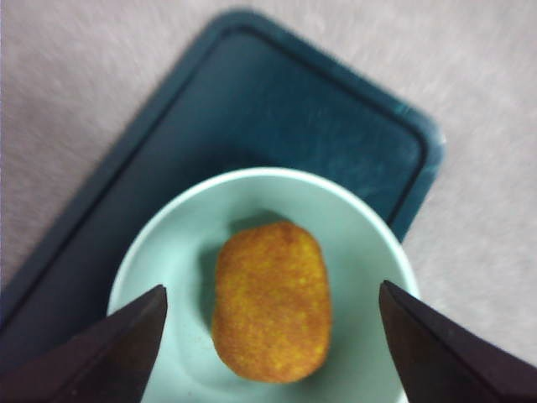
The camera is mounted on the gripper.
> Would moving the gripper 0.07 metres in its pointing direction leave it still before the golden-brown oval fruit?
nope
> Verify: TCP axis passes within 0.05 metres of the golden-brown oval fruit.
yep
